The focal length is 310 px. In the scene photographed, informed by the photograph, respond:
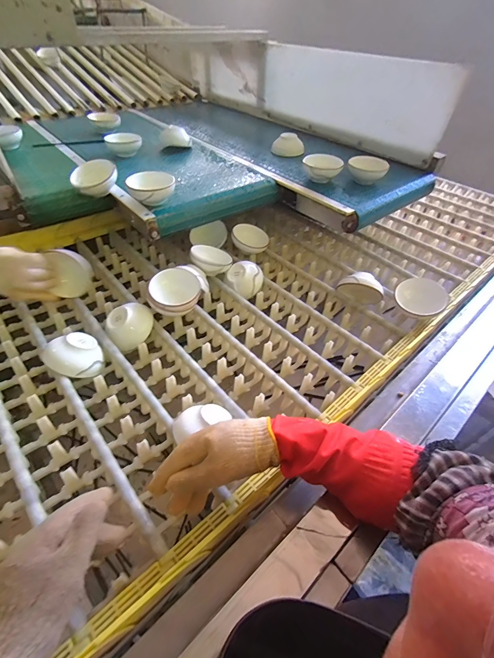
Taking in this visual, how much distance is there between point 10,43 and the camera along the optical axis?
2.581 feet

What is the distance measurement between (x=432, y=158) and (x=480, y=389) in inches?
29.24

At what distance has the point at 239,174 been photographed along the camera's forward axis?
907 millimetres

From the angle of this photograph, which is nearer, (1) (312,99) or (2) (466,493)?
(2) (466,493)

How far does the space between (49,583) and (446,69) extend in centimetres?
121.5

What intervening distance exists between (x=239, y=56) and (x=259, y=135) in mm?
342

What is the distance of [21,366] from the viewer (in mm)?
602

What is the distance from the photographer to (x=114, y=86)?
1448 millimetres

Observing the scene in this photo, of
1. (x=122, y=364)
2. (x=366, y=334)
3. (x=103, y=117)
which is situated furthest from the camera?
(x=103, y=117)

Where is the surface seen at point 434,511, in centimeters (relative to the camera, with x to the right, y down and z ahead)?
(18.6, 18.1, 30.5)

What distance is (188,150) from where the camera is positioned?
102.8 centimetres

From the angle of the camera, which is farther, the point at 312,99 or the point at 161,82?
the point at 161,82

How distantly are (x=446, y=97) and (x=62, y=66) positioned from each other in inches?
66.80

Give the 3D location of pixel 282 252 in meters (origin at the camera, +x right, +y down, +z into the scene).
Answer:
(0.105, -0.227, 0.913)

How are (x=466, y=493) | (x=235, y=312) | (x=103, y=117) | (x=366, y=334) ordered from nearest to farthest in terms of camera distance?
(x=466, y=493), (x=366, y=334), (x=235, y=312), (x=103, y=117)

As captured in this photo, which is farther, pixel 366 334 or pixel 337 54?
pixel 337 54

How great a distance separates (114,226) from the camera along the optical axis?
3.188ft

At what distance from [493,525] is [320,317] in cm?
51.0

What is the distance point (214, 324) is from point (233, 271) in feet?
0.58

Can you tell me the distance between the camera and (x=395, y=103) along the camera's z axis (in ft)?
3.10

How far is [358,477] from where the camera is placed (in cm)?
35.2

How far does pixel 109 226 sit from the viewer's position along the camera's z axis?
96.6 cm

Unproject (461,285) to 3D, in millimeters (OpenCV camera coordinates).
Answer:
(557, -112, 802)
